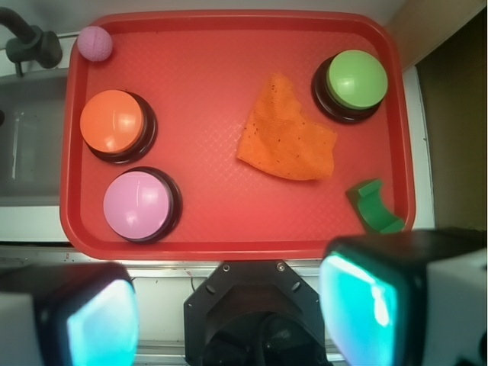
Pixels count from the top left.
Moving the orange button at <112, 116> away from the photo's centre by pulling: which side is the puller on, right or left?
left
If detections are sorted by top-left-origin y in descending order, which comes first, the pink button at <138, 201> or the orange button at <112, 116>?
the pink button
